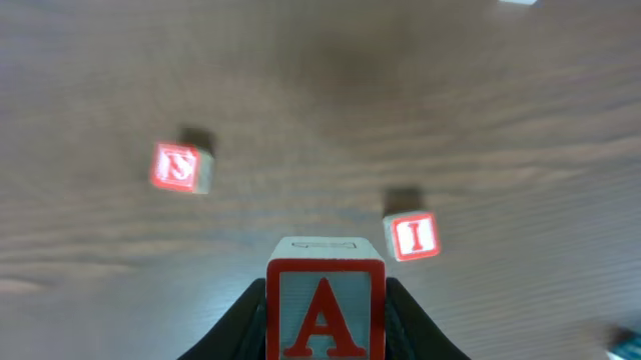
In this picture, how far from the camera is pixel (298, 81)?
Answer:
Approximately 26.3 cm
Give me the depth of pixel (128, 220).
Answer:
Approximately 25.7 cm
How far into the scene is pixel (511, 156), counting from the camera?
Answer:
Approximately 26.2 cm
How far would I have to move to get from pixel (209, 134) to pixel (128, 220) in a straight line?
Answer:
Approximately 9.4 cm
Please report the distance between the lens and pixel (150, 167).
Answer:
Approximately 25.9 cm
